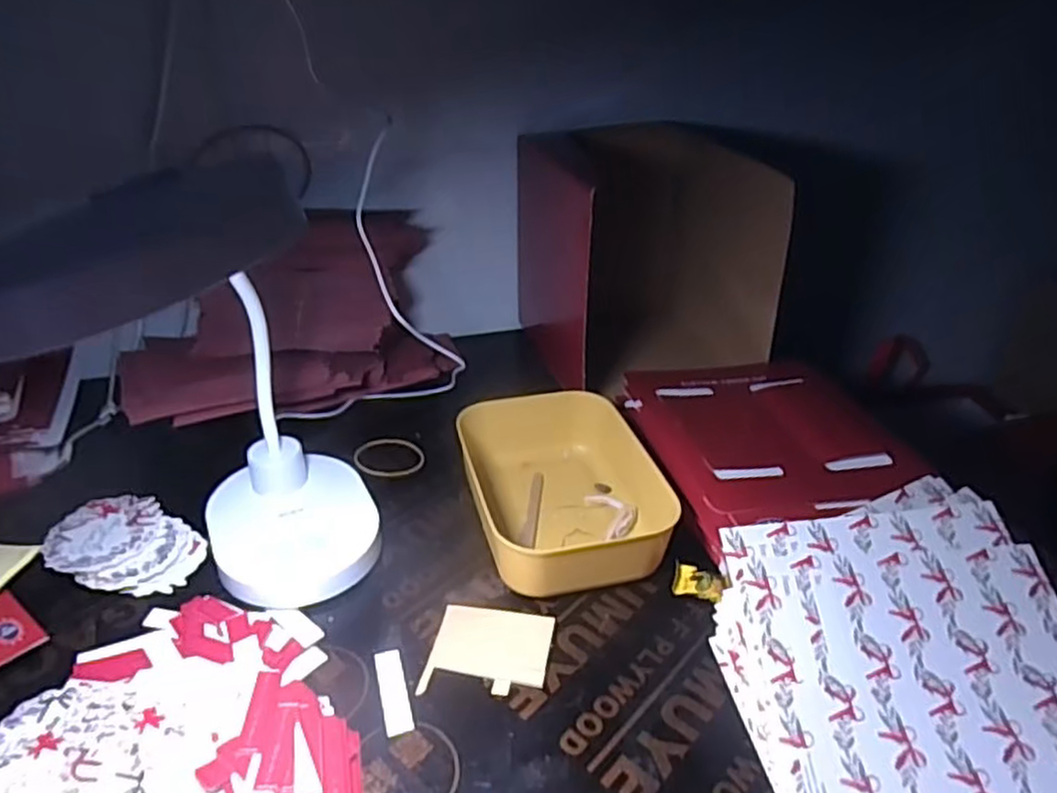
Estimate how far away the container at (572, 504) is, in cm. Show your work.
Endpoints: (471, 494), (677, 494)
Physical size ~ 16.6 cm
Size in the image = 677 - 471 = 206 px
Focal length ~ 720 px
Distance from the camera = focal length * physical size / size in the image = 720 * 16.6 / 206 = 58.0 cm
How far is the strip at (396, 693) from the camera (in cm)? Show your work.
Endpoints: (384, 651), (402, 735)
Physical size ~ 5.4 cm
Size in the image = sqrt((402 - 384)**2 + (735 - 651)**2) = 86 px
Distance from the camera = focal length * physical size / size in the image = 720 * 5.4 / 86 = 45.2 cm
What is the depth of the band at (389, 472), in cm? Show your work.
Endpoints: (352, 458), (425, 458)
Physical size ~ 6.7 cm
Size in the image = 425 - 352 = 73 px
Distance from the camera = focal length * physical size / size in the image = 720 * 6.7 / 73 = 66.1 cm
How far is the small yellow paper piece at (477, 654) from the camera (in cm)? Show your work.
Endpoints: (430, 650), (550, 650)
Physical size ~ 7.9 cm
Size in the image = 550 - 430 = 120 px
Distance from the camera = focal length * physical size / size in the image = 720 * 7.9 / 120 = 47.4 cm
